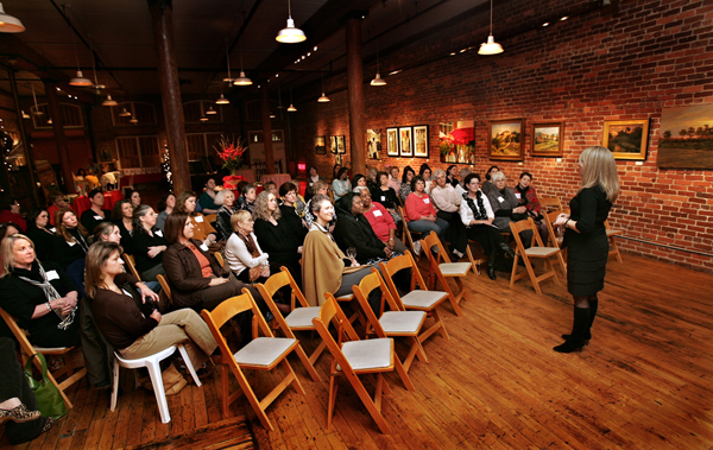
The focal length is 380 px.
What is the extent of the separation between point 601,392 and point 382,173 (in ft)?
15.8

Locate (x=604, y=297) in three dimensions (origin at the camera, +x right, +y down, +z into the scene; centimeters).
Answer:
(287, 84, 445)

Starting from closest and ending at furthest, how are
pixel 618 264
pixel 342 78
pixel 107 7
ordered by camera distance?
pixel 618 264 < pixel 107 7 < pixel 342 78

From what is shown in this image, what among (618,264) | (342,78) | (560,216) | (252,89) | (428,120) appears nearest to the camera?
(560,216)

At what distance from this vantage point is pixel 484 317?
412cm

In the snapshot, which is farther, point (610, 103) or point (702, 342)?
point (610, 103)

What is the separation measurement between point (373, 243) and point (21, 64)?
408 inches

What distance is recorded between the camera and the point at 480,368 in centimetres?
322

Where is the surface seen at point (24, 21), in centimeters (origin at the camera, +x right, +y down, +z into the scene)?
(-720, -440, 833)

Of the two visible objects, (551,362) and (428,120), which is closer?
(551,362)

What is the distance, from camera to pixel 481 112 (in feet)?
27.2

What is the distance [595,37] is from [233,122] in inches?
759

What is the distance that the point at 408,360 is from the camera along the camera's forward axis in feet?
10.3

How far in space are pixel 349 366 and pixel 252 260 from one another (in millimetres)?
1866

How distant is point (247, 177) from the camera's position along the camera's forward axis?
590 inches

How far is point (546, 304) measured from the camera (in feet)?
14.3

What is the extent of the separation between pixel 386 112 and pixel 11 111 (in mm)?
10002

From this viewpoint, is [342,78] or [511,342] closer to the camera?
[511,342]

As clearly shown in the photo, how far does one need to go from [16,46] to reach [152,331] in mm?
9734

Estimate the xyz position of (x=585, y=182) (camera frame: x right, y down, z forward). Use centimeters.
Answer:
(184, -34, 309)

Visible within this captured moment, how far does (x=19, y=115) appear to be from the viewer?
962 centimetres

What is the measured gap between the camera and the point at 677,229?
17.4ft

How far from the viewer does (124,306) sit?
8.88 feet
